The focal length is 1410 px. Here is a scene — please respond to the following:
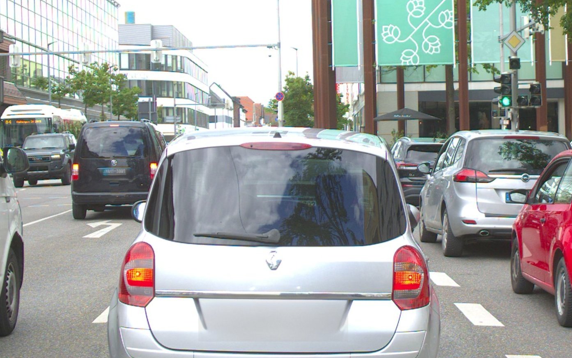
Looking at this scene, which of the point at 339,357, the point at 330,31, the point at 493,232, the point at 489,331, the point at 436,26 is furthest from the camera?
the point at 330,31

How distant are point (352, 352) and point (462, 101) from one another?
6471 cm

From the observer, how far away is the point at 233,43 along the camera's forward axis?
214 ft

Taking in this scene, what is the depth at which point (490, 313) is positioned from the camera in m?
12.4

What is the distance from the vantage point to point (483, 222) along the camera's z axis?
686 inches

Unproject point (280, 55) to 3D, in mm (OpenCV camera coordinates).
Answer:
(-258, -5673, 65158)

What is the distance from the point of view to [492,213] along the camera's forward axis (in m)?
17.4

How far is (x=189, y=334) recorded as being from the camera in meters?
6.64

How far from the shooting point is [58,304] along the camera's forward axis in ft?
42.3

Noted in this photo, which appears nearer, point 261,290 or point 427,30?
point 261,290

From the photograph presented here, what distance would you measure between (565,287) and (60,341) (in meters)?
4.22

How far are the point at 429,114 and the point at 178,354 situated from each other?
69.0m

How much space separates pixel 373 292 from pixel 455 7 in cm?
5899

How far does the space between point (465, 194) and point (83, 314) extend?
6953 mm

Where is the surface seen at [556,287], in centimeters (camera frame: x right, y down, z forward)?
(233, 92, 1207)

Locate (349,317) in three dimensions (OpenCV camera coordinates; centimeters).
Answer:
(30, 65, 670)

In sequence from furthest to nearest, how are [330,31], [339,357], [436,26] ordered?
[330,31], [436,26], [339,357]

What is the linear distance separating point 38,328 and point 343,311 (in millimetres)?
5040

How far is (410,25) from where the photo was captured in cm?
6462

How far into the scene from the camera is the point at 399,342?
21.9 feet

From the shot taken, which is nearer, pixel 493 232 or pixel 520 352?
pixel 520 352

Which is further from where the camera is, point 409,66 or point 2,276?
point 409,66

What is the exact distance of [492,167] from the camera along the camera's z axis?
17425 mm
